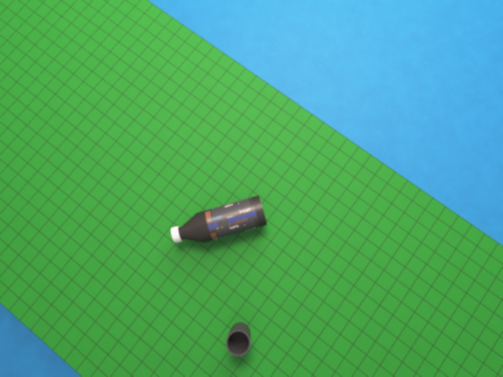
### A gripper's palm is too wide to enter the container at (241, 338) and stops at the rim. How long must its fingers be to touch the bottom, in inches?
2.4

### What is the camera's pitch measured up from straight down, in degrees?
10

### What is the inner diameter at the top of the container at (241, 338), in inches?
1.5

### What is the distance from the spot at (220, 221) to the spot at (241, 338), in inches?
9.2

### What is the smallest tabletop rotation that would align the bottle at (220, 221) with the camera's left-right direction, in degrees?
16

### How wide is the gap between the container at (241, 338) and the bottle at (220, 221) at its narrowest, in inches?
6.4

